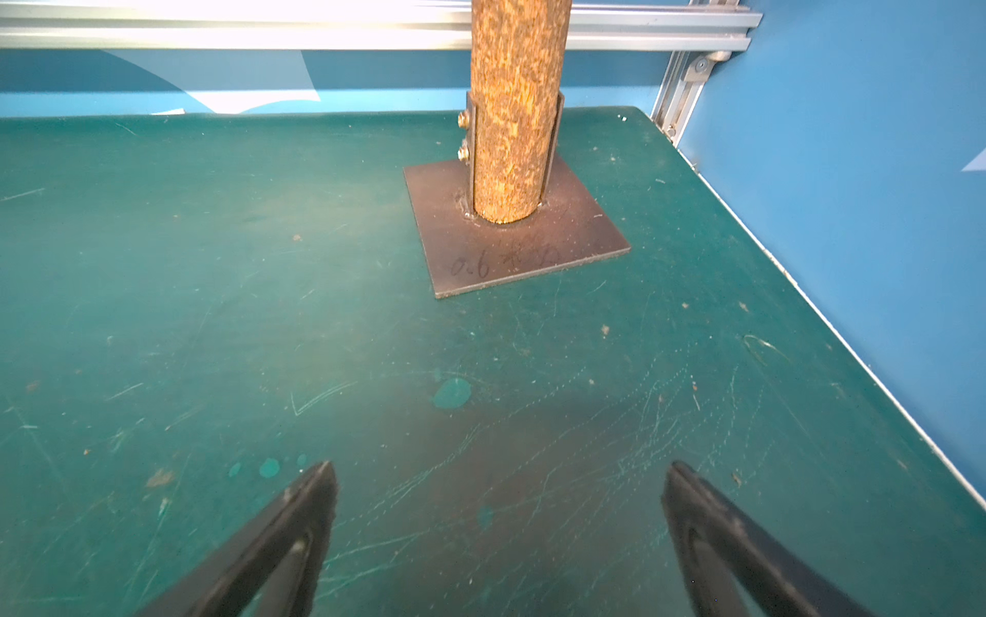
- How far do the fingertips need to slide left or right to match up with the brown base plate at x=480, y=253?
- left: 9 millimetres
- How far is the brown base plate at x=480, y=253 from where the picture was taken?
- 248 millimetres
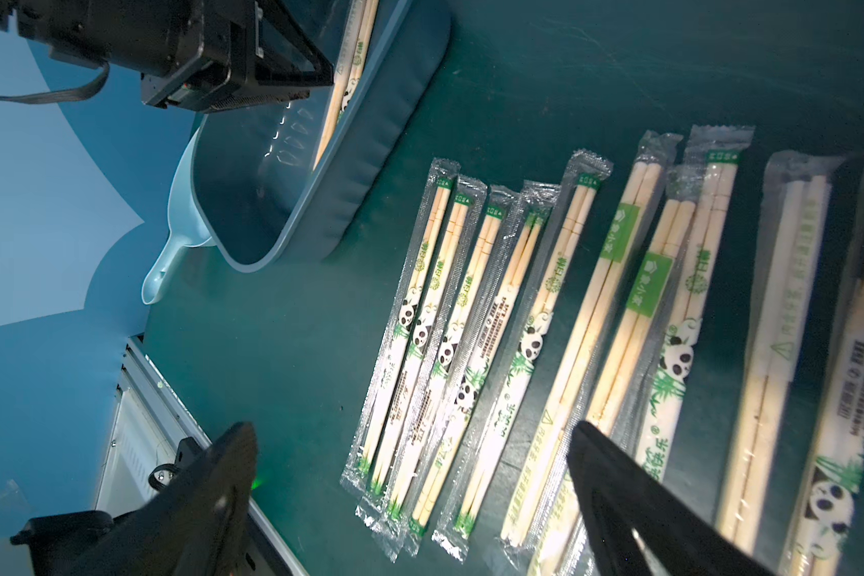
- How far do the fingertips need to slide left or right to match up with the solid green label at x=655, y=268?
- right: 119 millimetres
- How far is the solid green label at x=655, y=268 from where the picture was taken?
- 165 millimetres
